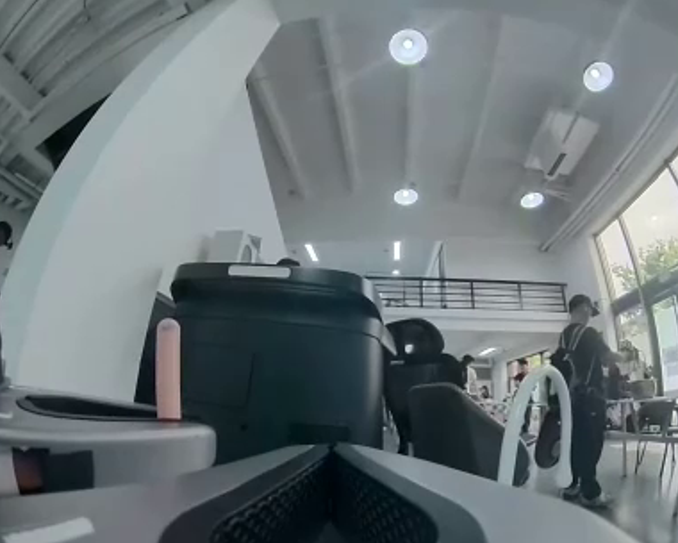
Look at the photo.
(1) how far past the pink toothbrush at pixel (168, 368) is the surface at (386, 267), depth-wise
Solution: 7.21 m
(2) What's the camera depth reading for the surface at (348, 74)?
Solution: 4.63 m
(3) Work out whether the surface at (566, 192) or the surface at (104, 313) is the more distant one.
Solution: The surface at (566, 192)
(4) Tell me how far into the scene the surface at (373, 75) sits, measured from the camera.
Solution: 4.61 m
